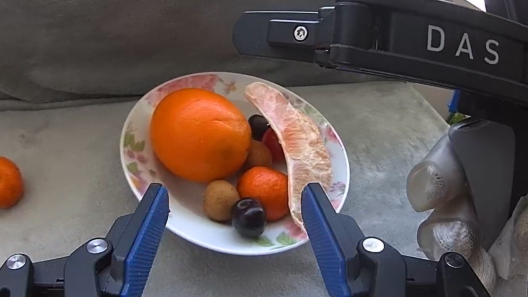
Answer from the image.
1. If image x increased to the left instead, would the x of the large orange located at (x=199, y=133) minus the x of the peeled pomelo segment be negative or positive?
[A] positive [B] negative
A
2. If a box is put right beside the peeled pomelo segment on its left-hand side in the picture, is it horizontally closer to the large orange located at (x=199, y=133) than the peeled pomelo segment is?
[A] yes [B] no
A
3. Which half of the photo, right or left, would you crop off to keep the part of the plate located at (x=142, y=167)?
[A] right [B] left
A
